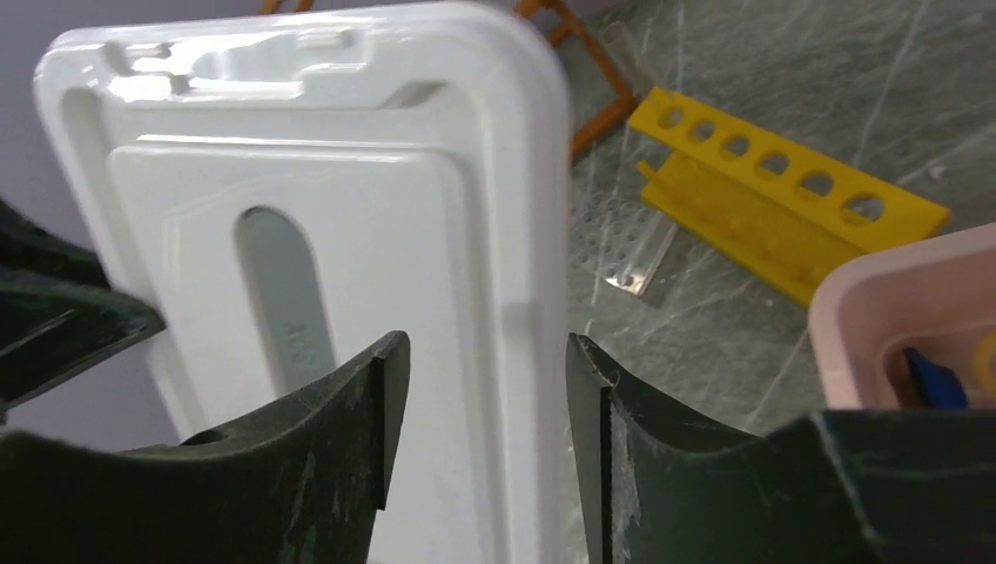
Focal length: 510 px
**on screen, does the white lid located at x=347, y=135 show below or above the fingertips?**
Above.

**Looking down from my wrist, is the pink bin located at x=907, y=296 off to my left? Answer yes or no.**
No.

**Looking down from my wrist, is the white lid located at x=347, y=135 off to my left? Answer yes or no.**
Yes.

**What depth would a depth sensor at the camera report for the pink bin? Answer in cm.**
Around 25.1cm.

